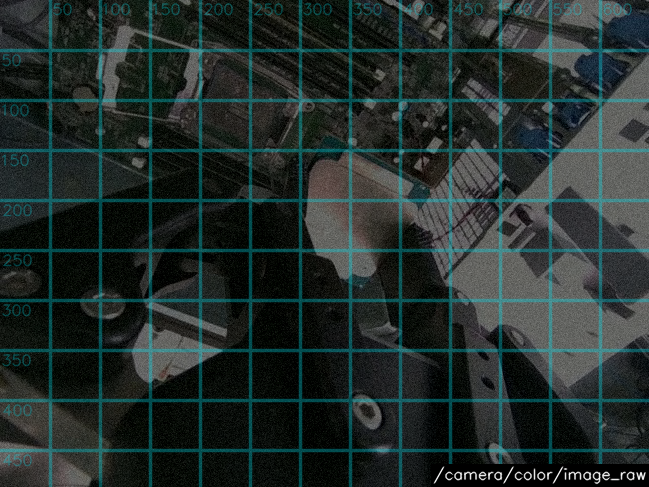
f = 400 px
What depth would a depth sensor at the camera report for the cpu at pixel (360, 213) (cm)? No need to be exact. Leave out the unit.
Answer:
15
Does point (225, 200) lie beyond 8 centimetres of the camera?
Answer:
yes
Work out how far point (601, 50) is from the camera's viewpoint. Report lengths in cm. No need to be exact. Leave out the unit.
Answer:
20
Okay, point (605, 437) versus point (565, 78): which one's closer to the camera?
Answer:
point (605, 437)
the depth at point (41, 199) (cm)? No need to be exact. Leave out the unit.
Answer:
27
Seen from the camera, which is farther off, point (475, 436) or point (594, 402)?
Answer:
point (594, 402)
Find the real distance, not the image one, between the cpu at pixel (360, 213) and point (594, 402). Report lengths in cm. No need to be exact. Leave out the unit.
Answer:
230
